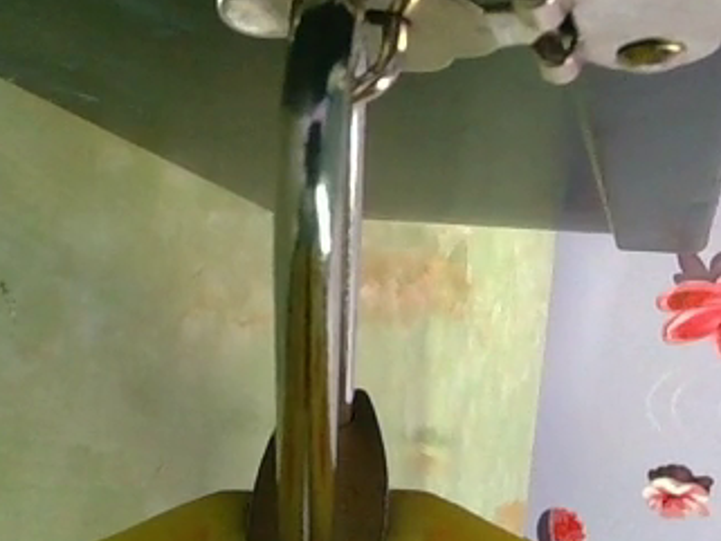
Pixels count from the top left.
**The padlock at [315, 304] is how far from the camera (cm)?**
About 6.7 cm.

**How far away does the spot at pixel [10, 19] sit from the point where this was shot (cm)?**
About 8.9 cm.

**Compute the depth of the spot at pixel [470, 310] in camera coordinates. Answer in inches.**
About 15.4 in.

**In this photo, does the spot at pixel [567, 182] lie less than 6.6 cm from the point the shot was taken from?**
No.

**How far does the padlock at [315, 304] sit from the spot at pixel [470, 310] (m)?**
About 0.328 m.

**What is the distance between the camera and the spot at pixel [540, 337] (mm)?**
About 606 mm.

